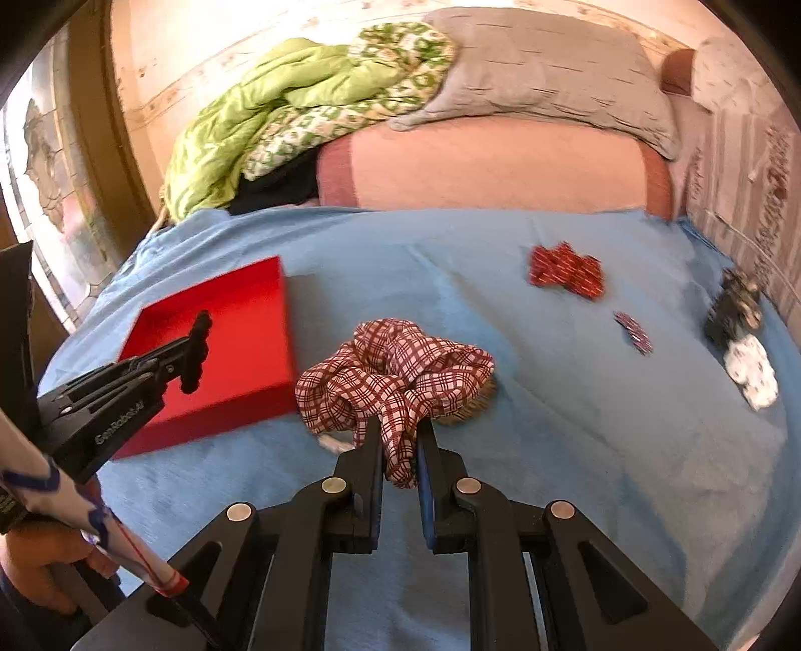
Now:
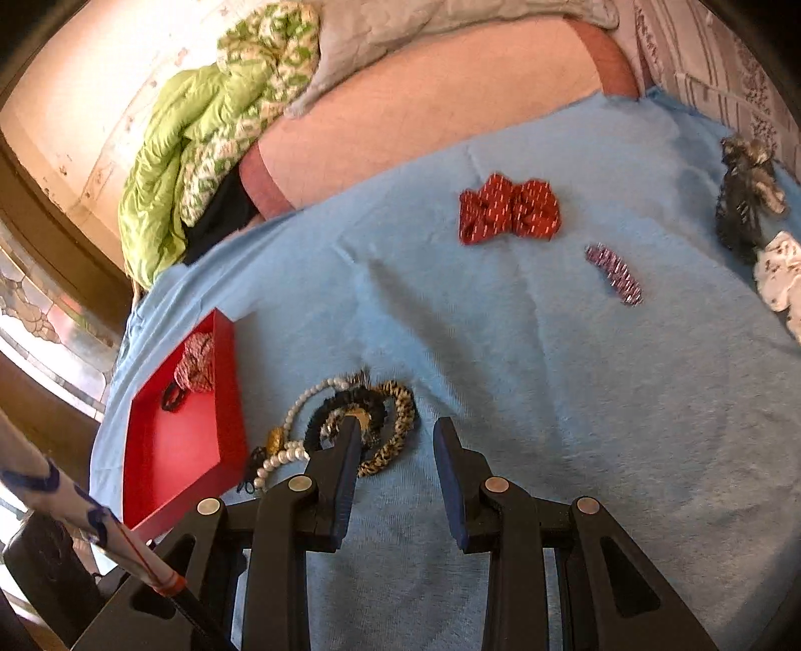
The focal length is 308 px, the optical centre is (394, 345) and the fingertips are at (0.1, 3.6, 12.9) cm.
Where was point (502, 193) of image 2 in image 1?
[569, 257]
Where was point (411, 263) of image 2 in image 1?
[486, 283]
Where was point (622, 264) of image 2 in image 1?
[640, 329]
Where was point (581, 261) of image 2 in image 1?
[611, 319]
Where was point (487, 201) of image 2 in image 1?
[556, 259]
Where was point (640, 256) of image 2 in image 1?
[651, 327]
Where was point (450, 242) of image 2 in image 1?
[518, 278]
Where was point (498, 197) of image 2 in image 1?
[565, 259]
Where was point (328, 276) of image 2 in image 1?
[405, 268]
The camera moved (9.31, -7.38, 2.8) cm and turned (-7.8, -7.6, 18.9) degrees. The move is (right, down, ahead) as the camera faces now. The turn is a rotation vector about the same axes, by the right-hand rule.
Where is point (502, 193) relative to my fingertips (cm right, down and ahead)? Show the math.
Same point in image 1: (569, 257)
Lens distortion: too large to triangulate
Estimated depth ≈ 21.5 cm
Right of the camera ≈ 8.7 cm
Down from the camera ≈ -12.2 cm
From the fingertips = (right, down, depth) - fingertips = (8.7, -12.2, 21.5) - (0.1, 3.6, 12.9) = (8.6, -15.8, 8.6) cm
Between the fingers? no
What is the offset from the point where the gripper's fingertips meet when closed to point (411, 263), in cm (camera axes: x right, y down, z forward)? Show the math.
Same point in image 1: (486, 283)
Lens distortion: small
Corrected for the turn = (486, 283) rotated by (7.8, 7.6, -18.9) degrees = (502, 198)
Shift in x = 502 - 411 = 91 px
Pixels from centre = 502 - 394 = 108 px
Depth = (focal length × move right - pixels from centre × move ahead) / shift = (308 × 9.31 - 108 × 2.8) / 91 = (2867.48 - 302.4) / 91 = 2565.08 / 91 = 28.2 cm
Right of the camera ≈ 1.5 cm
Down from the camera ≈ -7.7 cm
From the fingertips = (right, down, depth) - fingertips = (1.5, -7.7, 28.2) - (0.1, 3.6, 12.9) = (1.4, -11.3, 15.3) cm
Between the fingers? no
